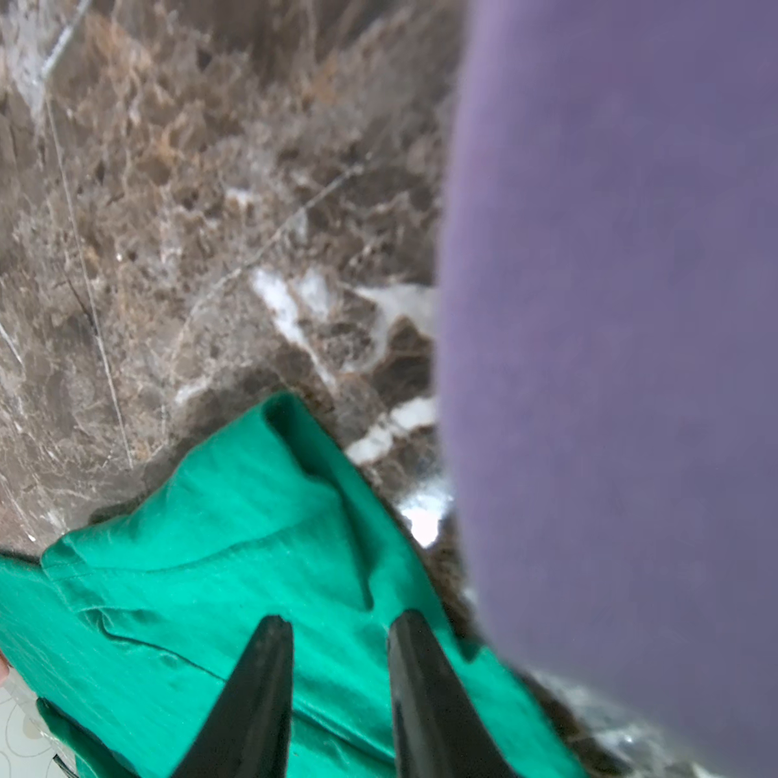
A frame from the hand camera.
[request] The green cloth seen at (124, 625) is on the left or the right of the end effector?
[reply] Left, as far as I can tell.
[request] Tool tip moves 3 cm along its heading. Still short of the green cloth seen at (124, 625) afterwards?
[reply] Yep.
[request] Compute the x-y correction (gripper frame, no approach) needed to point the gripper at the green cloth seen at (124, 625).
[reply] Move the gripper 9.8 cm left and 8.8 cm down.
